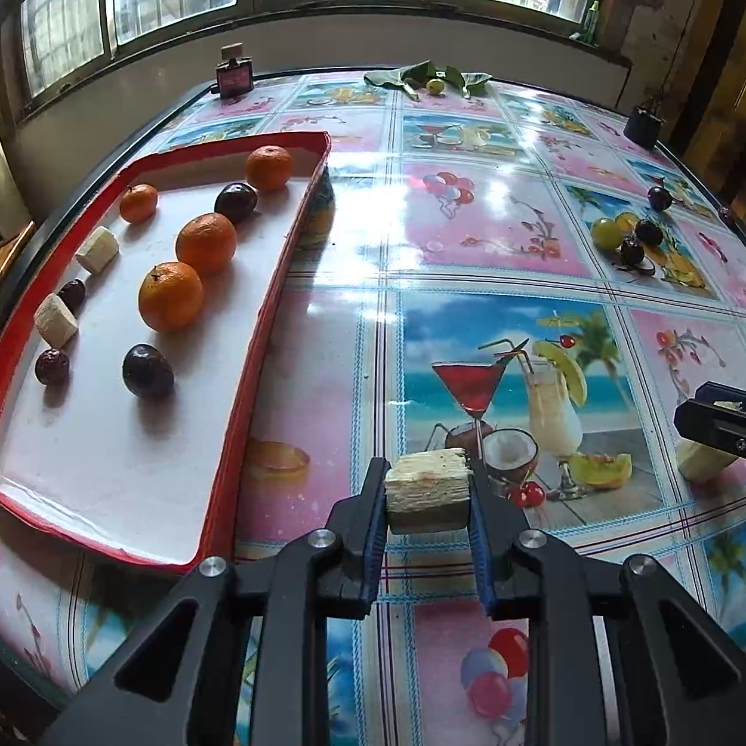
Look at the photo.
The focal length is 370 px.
Suppose a robot drags the red tray @ (240, 400) a little to the left. Relative to the image, is that away from the centre or toward the centre?
away from the centre
Placing a thin print of this photo face up on a lightbox and looking down, which side would the red tray @ (240, 400) appear on: left or right?
left
